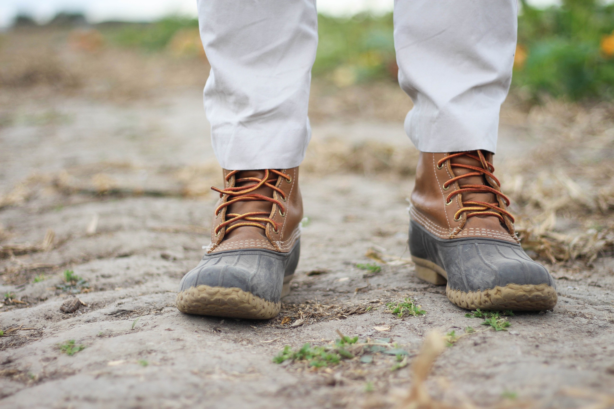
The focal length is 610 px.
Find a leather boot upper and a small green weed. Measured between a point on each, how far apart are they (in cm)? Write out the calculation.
Leather boot upper: at (460, 197), depth ≈ 72.0 cm
Small green weed: at (342, 352), depth ≈ 58.9 cm
Gap across the image ≈ 21.0 cm
Depth gap = 72.0 - 58.9 = 13.1 cm
Total distance = √(gap across the image² + depth gap²) = √(21.0² + 13.1²) = 24.8 cm
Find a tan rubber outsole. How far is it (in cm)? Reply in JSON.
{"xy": [490, 295], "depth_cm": 64.4}
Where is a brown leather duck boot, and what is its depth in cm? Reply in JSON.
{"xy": [471, 236], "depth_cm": 70.2}
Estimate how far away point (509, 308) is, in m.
0.649
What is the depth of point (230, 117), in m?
0.719
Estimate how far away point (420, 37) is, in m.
0.709
